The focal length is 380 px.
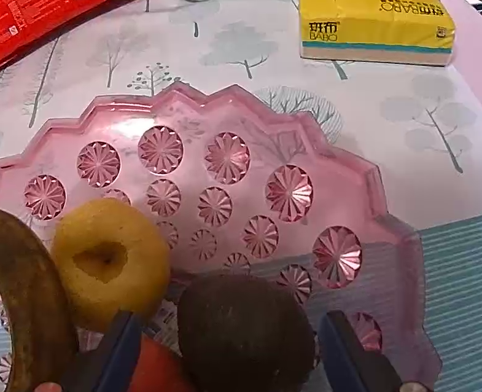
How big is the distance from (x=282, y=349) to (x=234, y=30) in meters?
0.32

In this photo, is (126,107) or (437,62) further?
(437,62)

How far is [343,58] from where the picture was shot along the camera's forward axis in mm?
302

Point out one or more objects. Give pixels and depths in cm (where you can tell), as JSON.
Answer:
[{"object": "dark brown oval fruit", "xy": [247, 338], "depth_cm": 13.6}, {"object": "browned banana", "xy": [32, 307], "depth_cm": 13.7}, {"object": "yellow apple", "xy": [111, 264], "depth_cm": 17.3}, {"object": "pink cut-glass plate", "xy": [400, 240]}]

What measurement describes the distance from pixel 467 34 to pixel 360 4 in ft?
0.48

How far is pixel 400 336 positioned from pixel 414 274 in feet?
0.08

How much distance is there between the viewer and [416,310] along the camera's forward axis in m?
0.13

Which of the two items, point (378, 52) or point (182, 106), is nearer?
point (182, 106)

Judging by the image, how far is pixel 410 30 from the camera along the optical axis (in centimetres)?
26.5

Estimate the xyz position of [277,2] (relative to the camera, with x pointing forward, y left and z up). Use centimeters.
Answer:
(37.4, -4.2, 21.3)

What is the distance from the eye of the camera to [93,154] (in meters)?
0.22

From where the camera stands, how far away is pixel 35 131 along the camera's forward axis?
1.067 feet

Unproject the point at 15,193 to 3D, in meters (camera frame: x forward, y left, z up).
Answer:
(0.211, 0.145, 0.004)

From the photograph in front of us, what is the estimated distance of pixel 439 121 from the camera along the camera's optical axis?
25.8cm

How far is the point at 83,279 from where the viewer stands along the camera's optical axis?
16.5cm

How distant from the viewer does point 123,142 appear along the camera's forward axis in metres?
0.22

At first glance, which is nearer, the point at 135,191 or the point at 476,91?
the point at 135,191
